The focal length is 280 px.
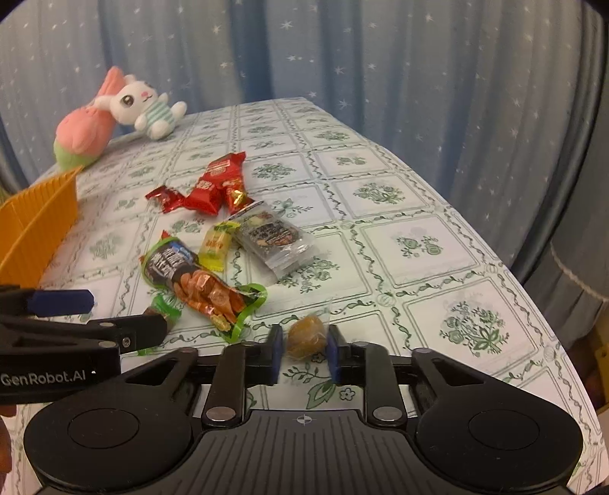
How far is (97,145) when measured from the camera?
426 mm

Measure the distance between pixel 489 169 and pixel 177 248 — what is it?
1.06m

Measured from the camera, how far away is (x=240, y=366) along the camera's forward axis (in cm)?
7.8

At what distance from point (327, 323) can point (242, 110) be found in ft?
1.92

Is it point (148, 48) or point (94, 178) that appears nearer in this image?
point (94, 178)

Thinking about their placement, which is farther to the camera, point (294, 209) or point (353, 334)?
point (294, 209)

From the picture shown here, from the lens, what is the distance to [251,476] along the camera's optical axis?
0.04 meters

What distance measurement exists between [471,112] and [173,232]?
0.93 metres

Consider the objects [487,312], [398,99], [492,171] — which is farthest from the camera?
[492,171]

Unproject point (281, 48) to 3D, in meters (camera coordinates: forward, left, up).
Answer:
(0.604, 0.060, 0.577)

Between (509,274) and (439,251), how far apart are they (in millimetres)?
65

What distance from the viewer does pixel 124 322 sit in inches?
4.41

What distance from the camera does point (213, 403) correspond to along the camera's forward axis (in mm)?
61

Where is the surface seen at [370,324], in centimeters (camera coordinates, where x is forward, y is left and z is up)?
(17.3, -4.2, -3.9)

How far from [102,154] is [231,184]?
0.48 meters

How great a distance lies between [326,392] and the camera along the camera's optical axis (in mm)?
145

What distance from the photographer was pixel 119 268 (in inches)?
8.88

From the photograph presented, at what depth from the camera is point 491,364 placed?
0.464ft

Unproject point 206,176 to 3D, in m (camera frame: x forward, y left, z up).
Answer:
(0.293, 0.108, 0.097)

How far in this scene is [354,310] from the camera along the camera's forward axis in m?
0.18

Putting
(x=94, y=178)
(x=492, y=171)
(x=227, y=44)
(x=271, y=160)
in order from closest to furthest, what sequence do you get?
1. (x=271, y=160)
2. (x=94, y=178)
3. (x=227, y=44)
4. (x=492, y=171)

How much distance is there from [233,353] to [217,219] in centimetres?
20.5
